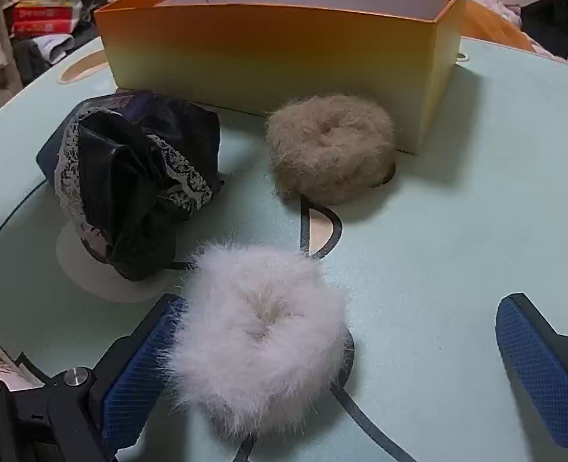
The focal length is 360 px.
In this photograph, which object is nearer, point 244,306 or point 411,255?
point 244,306

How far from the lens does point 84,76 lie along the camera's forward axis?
1.038ft

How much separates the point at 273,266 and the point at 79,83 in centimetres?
31.3

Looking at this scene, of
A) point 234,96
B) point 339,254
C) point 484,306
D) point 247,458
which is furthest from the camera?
point 234,96

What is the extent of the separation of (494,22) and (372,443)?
14.51 inches

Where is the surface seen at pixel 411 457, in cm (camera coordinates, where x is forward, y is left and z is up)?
(8.7, -3.4, -6.7)

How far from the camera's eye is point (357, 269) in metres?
0.134

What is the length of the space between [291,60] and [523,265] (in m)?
0.147

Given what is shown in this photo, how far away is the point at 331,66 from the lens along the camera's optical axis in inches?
6.45

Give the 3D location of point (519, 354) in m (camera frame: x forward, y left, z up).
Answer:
(0.086, -0.066, -0.038)

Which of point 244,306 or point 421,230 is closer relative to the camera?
point 244,306

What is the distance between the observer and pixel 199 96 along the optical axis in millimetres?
222

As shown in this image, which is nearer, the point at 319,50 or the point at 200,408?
the point at 200,408

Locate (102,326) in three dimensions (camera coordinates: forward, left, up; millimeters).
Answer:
(127, 72, -38)

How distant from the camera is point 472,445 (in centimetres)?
8.5

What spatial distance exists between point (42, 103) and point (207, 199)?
0.863 feet

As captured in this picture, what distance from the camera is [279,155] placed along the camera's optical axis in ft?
0.486

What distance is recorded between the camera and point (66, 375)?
7.3 cm

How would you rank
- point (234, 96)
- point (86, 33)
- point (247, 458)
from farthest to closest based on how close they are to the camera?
point (86, 33), point (234, 96), point (247, 458)

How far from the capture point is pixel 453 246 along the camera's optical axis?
0.134 meters

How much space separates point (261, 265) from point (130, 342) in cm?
4.3

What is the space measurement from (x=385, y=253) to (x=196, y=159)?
0.084 metres

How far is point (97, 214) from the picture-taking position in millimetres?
113
